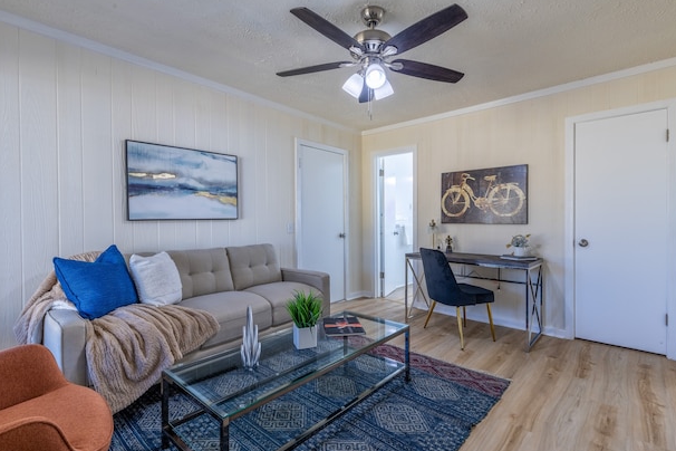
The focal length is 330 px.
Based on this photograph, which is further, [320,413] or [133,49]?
[133,49]

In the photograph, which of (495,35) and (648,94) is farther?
(648,94)

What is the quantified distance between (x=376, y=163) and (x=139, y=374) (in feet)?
11.8

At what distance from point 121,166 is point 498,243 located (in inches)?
139

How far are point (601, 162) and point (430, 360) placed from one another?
7.44 feet

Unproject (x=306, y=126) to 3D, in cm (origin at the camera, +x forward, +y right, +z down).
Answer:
(395, -38, -118)

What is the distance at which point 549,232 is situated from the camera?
3149mm

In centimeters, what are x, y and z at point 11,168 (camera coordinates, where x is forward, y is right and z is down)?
(210, -203, -36)

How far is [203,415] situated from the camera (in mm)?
1869

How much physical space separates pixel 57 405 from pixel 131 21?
2.15 metres

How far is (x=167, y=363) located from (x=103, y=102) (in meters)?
1.92

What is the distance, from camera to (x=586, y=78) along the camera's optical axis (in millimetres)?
2881

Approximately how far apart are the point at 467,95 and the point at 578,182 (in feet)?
4.29

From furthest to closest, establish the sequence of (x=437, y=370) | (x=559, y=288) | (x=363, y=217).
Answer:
(x=363, y=217), (x=559, y=288), (x=437, y=370)

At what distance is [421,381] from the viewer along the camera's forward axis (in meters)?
2.28

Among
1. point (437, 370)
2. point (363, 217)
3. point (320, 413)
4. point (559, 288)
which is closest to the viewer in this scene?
point (320, 413)

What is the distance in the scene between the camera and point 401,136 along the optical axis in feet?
14.0

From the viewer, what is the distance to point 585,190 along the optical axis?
294cm

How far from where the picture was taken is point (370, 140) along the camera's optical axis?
15.2ft

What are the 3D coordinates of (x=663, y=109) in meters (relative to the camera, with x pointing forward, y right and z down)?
(2.59, 2.59, -0.92)

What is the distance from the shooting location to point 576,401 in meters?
2.02

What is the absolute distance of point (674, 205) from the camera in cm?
253
